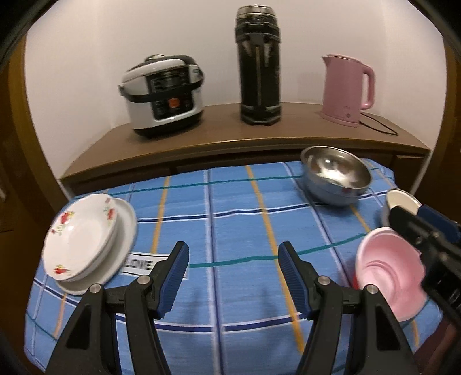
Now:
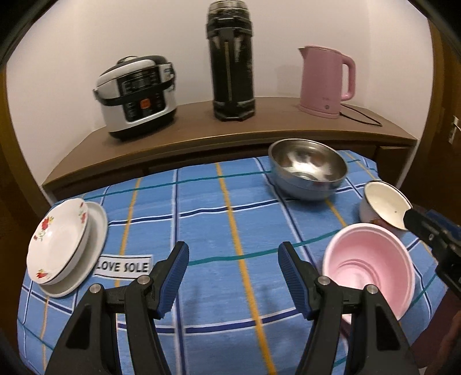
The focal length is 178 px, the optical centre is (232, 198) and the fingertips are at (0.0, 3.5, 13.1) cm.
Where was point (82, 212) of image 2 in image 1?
[108, 208]
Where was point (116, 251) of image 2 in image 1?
[147, 249]
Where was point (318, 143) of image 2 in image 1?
[344, 151]
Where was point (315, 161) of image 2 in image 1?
[341, 168]
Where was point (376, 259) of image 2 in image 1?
[396, 261]
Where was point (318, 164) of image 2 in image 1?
[344, 171]
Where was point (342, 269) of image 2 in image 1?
[367, 270]
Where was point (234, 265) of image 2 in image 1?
[272, 264]
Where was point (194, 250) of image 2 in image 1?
[231, 250]
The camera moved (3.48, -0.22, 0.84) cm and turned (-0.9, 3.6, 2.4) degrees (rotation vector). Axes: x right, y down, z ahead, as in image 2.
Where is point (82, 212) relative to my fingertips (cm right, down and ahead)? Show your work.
Match in image 1: (108, 208)
Lens distortion: too large to triangulate
Depth by eye ≈ 21.6 cm
Right of the camera ≈ -24.9 cm
Down from the camera ≈ 2.3 cm
From the fingertips = (right, down, depth) − fingertips = (-24.9, 2.3, 21.6) − (0.0, 3.5, 13.1) = (-24.9, -1.2, 8.5) cm
Would closing now pinch that exact spot? no
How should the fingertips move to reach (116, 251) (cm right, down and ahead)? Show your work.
Match in image 1: (147, 249)
Lens distortion: too large to triangulate
Depth by eye ≈ 20.3 cm
Right of the camera ≈ -16.3 cm
Down from the camera ≈ 7.3 cm
From the fingertips = (right, down, depth) − fingertips = (-16.3, 7.3, 20.3) − (0.0, 3.5, 13.1) = (-16.3, 3.8, 7.2) cm
Would closing now pinch that exact spot? no
